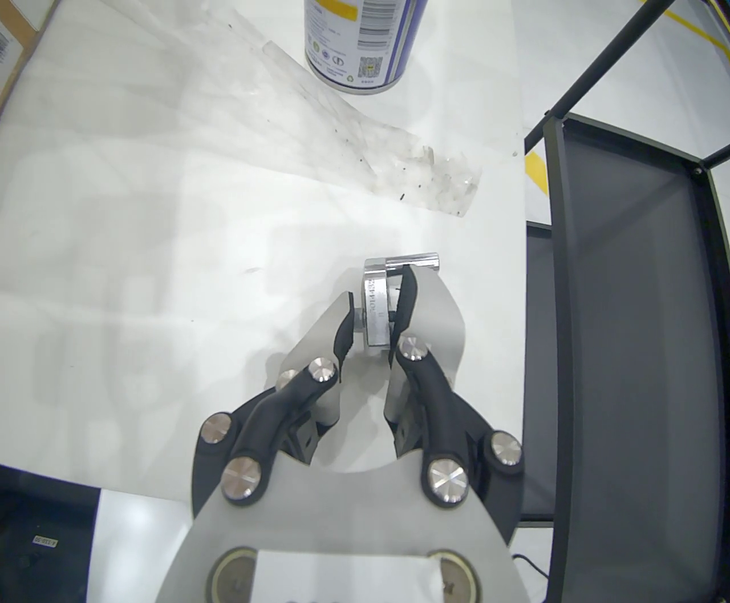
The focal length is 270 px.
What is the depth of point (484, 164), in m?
0.163
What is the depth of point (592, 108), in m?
0.941
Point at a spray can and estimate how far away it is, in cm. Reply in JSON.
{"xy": [366, 40], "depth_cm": 12.9}
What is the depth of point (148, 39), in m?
0.155
